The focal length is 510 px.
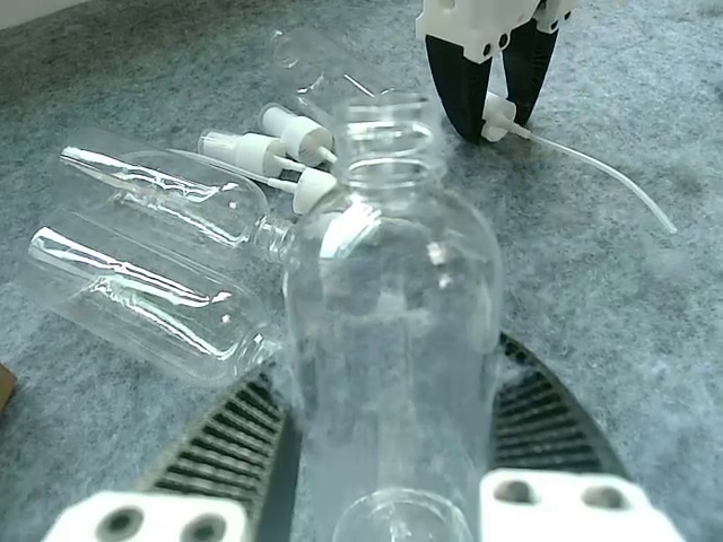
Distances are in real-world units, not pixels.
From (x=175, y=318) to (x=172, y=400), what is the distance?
3.7 cm

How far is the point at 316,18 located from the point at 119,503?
35.9 centimetres

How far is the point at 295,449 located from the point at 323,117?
22.9cm

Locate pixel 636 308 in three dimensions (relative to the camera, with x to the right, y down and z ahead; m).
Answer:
(0.118, 0.017, 0.219)

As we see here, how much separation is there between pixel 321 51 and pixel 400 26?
6.2 centimetres

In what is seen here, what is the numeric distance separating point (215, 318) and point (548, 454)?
159 millimetres

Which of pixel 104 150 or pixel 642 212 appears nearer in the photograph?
pixel 642 212

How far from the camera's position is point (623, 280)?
227 mm

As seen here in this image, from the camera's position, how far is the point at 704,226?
24.5cm

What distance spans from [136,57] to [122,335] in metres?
0.22

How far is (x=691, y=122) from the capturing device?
29.0 centimetres

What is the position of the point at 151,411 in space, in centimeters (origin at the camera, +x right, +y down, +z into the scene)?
(-7.9, 5.4, 19.4)

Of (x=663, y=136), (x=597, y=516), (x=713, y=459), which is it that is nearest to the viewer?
(x=597, y=516)

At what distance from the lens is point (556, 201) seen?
25.6 cm

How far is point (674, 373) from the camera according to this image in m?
0.20

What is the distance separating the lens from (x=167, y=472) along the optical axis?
3.45 inches

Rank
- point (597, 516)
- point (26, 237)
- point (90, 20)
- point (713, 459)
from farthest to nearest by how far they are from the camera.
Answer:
1. point (90, 20)
2. point (26, 237)
3. point (713, 459)
4. point (597, 516)

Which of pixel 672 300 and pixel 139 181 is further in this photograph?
pixel 139 181

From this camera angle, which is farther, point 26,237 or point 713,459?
point 26,237

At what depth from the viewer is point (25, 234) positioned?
0.25m

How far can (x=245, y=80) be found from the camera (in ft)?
1.06

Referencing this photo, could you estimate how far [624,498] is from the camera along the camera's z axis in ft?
0.25

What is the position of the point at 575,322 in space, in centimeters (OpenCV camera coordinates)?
(9.0, 2.3, 21.5)
